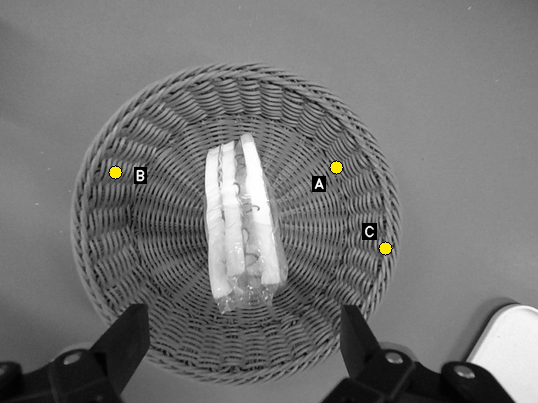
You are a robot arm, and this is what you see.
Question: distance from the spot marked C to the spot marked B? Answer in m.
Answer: Looks like 0.252 m.

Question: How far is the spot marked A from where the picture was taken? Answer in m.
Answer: 0.327 m or so.

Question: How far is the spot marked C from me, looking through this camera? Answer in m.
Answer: That's 0.289 m.

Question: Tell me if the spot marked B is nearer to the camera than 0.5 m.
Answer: Yep.

